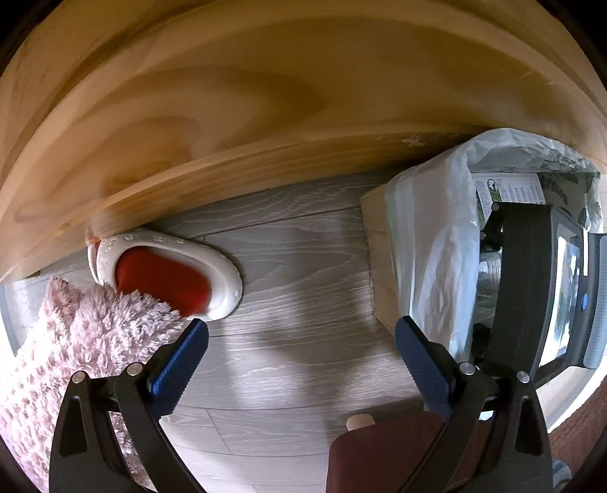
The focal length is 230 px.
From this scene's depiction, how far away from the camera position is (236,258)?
296 millimetres

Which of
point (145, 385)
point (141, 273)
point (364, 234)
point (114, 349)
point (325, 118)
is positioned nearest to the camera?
point (145, 385)

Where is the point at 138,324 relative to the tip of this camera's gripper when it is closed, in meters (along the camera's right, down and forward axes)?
(-0.124, 0.019, 0.013)

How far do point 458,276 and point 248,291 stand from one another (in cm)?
25.0

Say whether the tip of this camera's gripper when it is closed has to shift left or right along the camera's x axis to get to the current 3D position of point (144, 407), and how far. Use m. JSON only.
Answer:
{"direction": "left", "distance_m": 0.047}

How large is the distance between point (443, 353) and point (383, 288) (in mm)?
171

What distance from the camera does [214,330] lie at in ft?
1.004

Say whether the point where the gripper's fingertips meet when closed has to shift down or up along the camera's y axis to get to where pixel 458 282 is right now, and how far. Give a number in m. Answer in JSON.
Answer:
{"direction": "up", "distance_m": 0.020}

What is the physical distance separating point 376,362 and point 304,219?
8.94 inches

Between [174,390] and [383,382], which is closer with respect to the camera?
[174,390]

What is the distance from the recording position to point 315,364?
0.305 m

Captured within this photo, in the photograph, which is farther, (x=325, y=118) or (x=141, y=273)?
(x=141, y=273)

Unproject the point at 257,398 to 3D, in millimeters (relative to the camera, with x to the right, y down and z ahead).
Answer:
(-67, 226, 316)

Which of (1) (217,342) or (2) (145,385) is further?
(1) (217,342)

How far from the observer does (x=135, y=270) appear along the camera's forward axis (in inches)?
8.68

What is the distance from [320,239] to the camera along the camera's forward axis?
28.8 centimetres

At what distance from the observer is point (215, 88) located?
0.172ft

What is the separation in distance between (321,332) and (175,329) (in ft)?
0.623

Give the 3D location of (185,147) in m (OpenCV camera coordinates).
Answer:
(-0.052, -0.048, 0.088)

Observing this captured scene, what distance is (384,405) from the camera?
0.311 m

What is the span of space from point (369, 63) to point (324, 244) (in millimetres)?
242

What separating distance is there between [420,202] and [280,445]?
44.7cm

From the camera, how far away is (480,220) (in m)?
0.180

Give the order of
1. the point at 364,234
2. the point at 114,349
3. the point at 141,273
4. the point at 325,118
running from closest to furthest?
1. the point at 325,118
2. the point at 114,349
3. the point at 141,273
4. the point at 364,234

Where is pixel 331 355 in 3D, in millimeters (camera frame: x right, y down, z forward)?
(44, 140, 303)

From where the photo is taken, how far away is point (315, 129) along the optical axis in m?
0.101

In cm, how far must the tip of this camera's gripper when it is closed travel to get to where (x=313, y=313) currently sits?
17.2
